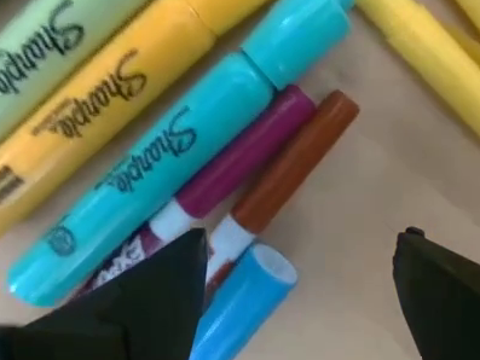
From the camera's view, would pushing the blue-capped marker located at 304,28 on its right side make it slide toward the yellow marker located at 166,40?
A) yes B) no
A

After a horizontal flip of the image, would the yellow marker located at 166,40 sit on the right side of the blue-capped marker located at 304,28?
A) no B) yes
B

